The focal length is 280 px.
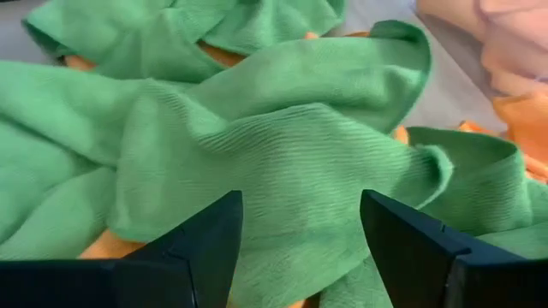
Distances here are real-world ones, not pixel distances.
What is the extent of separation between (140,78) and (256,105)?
117mm

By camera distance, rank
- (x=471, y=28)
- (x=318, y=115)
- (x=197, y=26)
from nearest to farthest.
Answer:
1. (x=318, y=115)
2. (x=197, y=26)
3. (x=471, y=28)

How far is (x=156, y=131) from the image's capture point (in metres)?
0.17

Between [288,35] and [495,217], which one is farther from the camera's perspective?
[288,35]

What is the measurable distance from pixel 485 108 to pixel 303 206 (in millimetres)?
238

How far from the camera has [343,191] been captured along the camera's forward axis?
0.13 metres

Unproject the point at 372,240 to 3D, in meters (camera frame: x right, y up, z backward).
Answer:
(0.032, -0.030, -0.094)

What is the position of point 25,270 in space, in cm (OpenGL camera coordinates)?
(-3.1, -1.4, -3.3)

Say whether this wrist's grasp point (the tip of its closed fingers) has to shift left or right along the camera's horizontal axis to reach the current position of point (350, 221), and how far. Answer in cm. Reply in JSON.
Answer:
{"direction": "right", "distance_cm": 2.2}

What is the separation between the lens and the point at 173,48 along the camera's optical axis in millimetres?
210

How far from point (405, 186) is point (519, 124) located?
171mm

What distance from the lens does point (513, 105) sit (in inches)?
8.65

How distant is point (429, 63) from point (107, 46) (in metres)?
0.24

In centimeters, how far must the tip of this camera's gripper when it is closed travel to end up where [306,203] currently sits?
1.3

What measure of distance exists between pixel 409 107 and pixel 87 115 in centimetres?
21.4

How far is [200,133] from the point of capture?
0.496ft

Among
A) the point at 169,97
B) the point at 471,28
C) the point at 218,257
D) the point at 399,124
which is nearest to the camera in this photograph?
the point at 218,257

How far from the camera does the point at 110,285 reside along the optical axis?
34 millimetres

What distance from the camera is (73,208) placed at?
6.28 inches

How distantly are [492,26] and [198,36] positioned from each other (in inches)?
10.72

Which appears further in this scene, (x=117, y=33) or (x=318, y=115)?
(x=117, y=33)

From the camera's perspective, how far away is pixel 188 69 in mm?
208

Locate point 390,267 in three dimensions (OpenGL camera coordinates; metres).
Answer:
(0.034, -0.034, -0.083)

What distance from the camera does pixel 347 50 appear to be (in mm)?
175

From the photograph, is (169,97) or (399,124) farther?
(169,97)

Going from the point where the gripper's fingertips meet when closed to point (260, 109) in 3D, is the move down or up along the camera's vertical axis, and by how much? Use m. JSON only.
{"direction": "up", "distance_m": 0.044}

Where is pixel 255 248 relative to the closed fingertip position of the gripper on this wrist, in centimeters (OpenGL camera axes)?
(-2.1, -2.3, -1.3)
